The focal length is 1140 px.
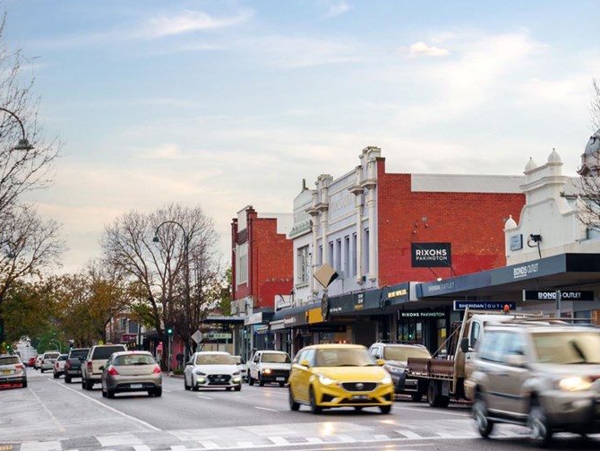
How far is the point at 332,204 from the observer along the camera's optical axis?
6449cm

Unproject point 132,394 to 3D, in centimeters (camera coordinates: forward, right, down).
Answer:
(3930, -576, 583)

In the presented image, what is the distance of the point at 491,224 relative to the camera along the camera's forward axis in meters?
56.9

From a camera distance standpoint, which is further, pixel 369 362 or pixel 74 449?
pixel 369 362

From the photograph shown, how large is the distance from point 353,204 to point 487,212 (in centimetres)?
727

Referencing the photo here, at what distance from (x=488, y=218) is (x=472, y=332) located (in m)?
30.9

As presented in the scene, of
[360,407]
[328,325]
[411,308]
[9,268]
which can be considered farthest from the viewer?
[9,268]

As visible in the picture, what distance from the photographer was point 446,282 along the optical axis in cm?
4024

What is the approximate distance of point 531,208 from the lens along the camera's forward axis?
39.5 metres

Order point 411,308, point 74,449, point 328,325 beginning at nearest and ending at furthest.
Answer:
1. point 74,449
2. point 411,308
3. point 328,325

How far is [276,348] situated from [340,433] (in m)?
58.9

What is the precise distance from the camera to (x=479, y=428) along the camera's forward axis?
18.0 meters

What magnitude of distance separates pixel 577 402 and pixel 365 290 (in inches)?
1391

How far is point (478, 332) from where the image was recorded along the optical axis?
1030 inches

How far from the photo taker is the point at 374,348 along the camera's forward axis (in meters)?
34.0

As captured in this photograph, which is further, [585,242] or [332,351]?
[585,242]

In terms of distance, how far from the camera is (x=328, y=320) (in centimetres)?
5756

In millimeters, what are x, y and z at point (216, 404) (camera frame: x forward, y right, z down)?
(30149, -2218, 4745)

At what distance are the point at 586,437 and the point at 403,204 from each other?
126ft

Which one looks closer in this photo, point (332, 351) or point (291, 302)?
point (332, 351)

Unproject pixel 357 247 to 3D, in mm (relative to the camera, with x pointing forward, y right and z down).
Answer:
(58343, 2966, 1149)

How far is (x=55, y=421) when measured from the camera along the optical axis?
2562 cm

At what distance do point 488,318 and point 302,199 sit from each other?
47.3m
